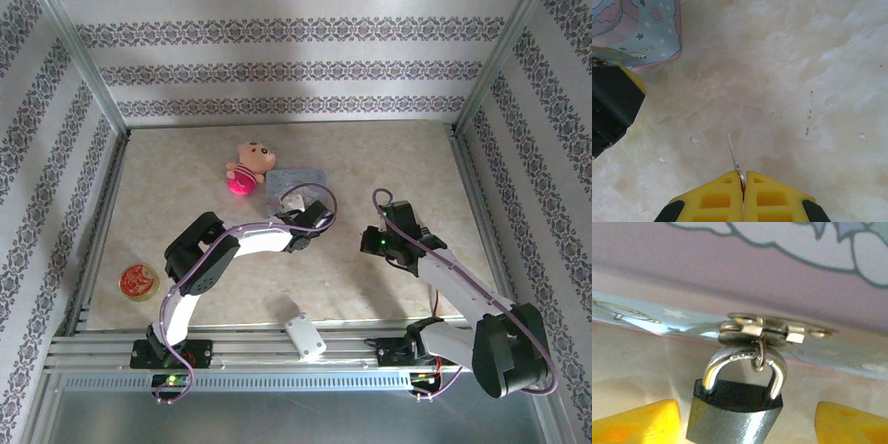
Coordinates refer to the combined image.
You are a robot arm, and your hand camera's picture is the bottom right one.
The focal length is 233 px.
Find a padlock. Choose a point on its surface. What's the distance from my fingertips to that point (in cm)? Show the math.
Where the fingertips would meet: at (748, 412), depth: about 9.4 cm
Padlock: at (735, 414), depth: about 7.7 cm
Ahead = object depth - fingertip depth = 7.7 - 9.4 = -1.7 cm
Right of the fingertips: about -0.4 cm
Down from the fingertips: about -0.6 cm
Distance = sqrt(ahead^2 + right^2 + down^2) = sqrt((-1.7)^2 + (-0.4)^2 + (-0.6)^2) = 1.8 cm
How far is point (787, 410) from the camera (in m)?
0.108
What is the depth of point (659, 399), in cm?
9.9
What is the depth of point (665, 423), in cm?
7.9
